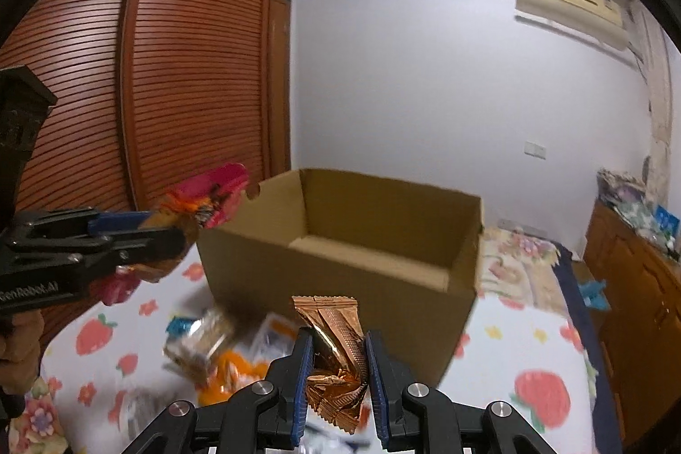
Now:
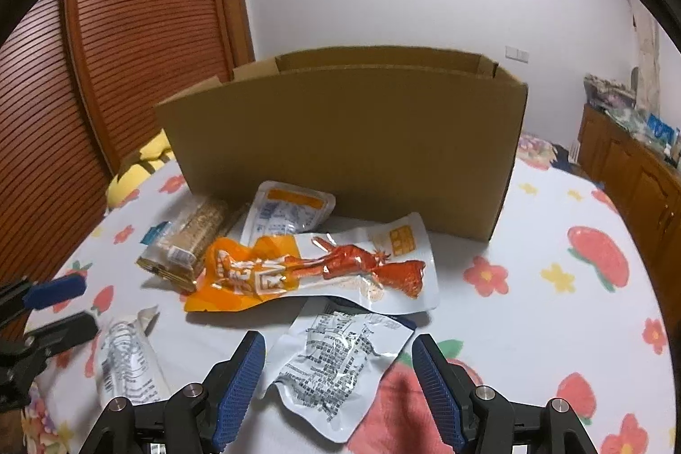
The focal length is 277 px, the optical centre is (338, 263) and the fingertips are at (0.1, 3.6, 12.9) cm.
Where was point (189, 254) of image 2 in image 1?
[206, 359]
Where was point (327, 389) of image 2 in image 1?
out of view
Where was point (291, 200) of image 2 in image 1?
[289, 335]
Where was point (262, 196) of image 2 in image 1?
[267, 324]
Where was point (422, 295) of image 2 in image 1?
[364, 429]
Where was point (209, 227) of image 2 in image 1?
[223, 338]
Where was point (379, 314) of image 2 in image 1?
[333, 437]
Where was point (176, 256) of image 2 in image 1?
[196, 358]
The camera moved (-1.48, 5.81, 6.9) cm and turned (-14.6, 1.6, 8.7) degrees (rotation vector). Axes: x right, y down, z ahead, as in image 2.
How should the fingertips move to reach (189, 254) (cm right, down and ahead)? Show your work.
Same point in image 1: (206, 359)
Lens distortion: too large to triangulate
Depth ≈ 18.7 cm
Right of the camera ≈ -11.2 cm
Down from the camera ≈ -0.7 cm
From the fingertips = (right, down, depth) - fingertips = (-11.2, -0.7, 18.7) - (0.1, 3.6, 12.9) = (-11.3, -4.3, 5.8) cm
Between the fingers? no
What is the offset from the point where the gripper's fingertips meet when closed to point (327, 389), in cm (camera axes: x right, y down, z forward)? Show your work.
Same point in image 1: out of view, so can't triangulate
Depth ≈ 11.7 cm
Right of the camera ≈ -0.5 cm
Down from the camera ≈ 5.7 cm
From the fingertips = (right, down, depth) - fingertips = (-0.5, 5.7, 11.7) - (0.1, 3.6, 12.9) = (-0.6, 2.1, -1.2) cm
Between the fingers? maybe
